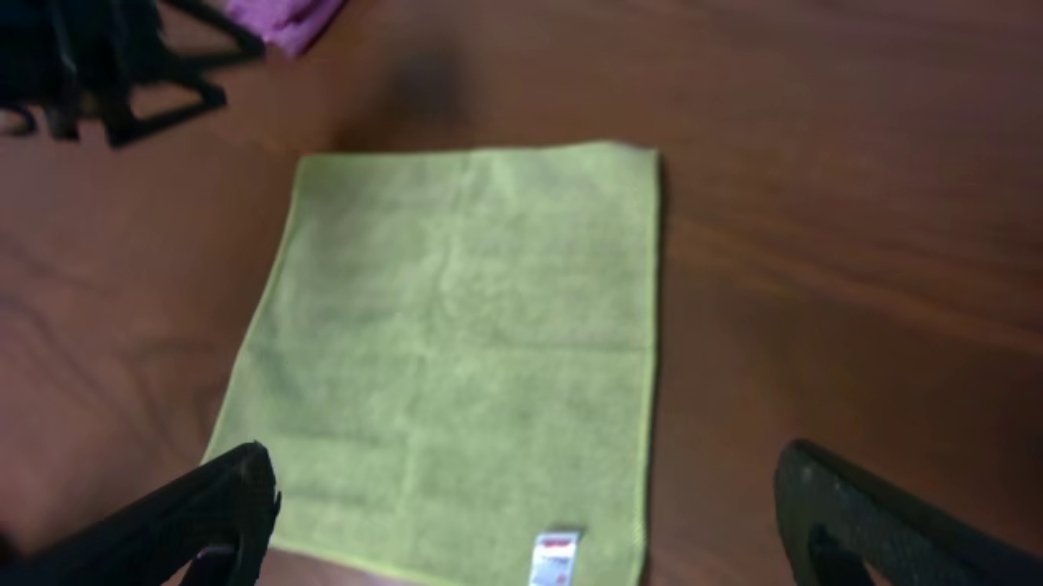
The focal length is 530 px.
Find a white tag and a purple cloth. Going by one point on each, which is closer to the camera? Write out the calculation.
White tag: at (556, 547), depth ≈ 28.9 cm
Purple cloth: at (287, 23), depth ≈ 53.3 cm
Compare the depths: 28.9 < 53.3
Closer: white tag
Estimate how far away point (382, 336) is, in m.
0.379
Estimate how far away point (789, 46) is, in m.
0.386
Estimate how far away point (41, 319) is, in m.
0.498
